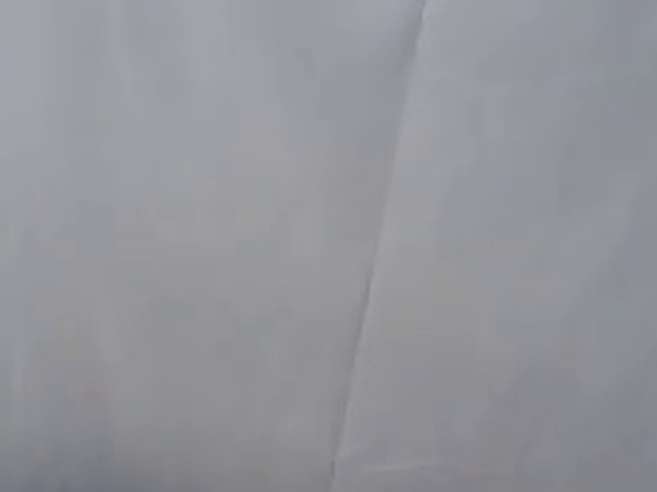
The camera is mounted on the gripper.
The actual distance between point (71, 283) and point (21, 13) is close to 15.6cm.
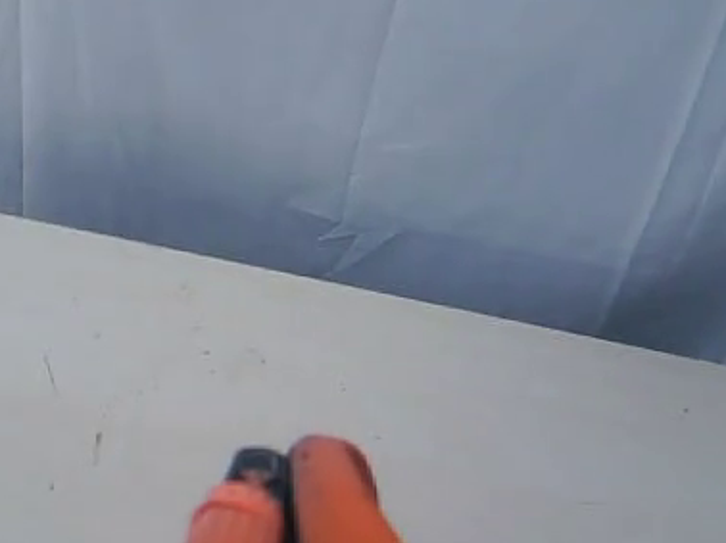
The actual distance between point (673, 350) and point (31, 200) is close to 52.6cm.
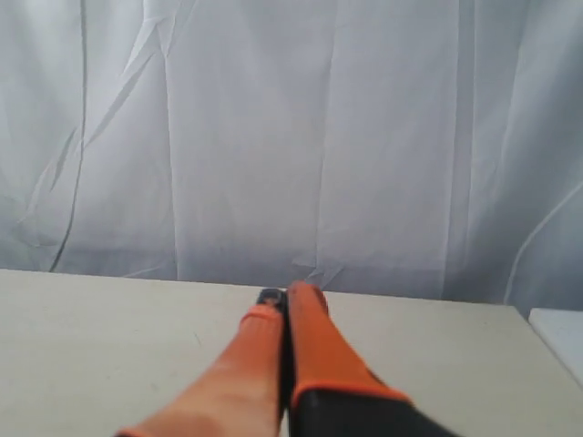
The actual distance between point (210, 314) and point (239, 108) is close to 30.8cm.
